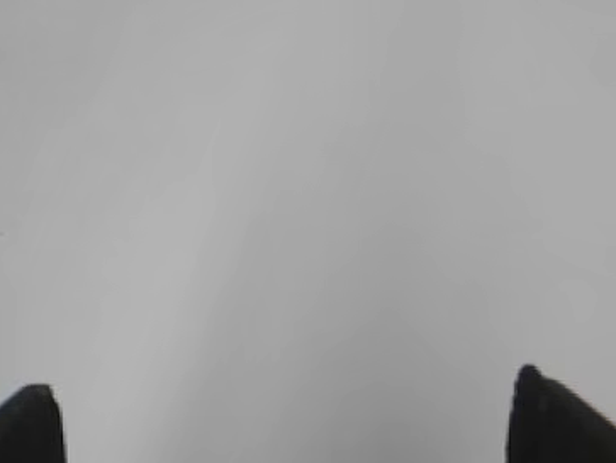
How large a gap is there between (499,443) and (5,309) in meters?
0.21

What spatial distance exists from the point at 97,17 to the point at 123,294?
0.15 metres

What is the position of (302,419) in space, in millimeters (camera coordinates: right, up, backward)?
(-2, -78, -343)

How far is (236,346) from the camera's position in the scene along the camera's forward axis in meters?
0.35

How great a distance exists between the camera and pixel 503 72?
452 mm

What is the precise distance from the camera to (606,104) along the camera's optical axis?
1.488 ft

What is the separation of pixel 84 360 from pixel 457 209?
18.8cm

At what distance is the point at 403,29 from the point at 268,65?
0.08 metres

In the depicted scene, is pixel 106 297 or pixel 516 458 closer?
pixel 516 458

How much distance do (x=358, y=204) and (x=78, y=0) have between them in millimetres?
175

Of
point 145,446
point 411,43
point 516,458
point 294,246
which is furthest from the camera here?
point 411,43

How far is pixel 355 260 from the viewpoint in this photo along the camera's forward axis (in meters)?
0.38

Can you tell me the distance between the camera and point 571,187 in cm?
42.3

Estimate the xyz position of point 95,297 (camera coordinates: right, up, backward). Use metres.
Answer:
(-0.090, -0.028, -0.352)

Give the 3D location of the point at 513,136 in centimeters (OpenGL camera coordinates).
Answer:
(10.5, 4.9, -43.2)

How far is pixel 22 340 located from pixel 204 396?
0.254 ft

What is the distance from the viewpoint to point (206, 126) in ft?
1.32

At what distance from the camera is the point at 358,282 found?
0.38m

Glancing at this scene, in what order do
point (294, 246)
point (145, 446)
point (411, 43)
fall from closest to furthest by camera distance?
1. point (145, 446)
2. point (294, 246)
3. point (411, 43)

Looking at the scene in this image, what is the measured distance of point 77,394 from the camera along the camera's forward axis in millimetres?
331

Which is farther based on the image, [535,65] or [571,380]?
[535,65]

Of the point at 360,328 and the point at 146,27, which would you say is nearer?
the point at 360,328

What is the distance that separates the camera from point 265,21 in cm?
43.9
